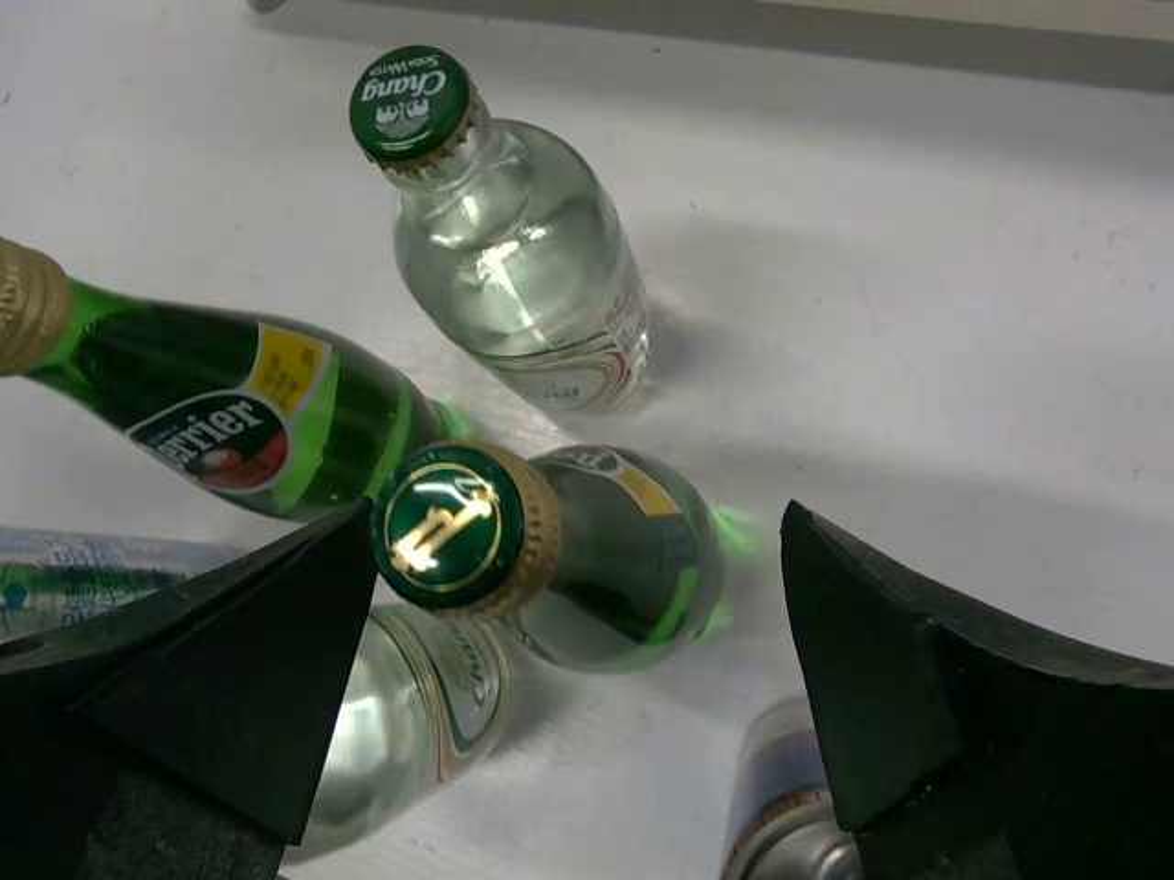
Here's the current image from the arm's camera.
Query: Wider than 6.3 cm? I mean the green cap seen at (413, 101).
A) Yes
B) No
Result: B
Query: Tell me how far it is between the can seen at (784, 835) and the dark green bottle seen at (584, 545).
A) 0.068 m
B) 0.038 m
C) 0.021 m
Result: A
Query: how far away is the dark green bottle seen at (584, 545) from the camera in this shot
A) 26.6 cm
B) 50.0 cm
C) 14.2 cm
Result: C
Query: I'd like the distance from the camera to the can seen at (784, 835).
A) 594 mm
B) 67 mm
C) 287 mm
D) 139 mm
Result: D
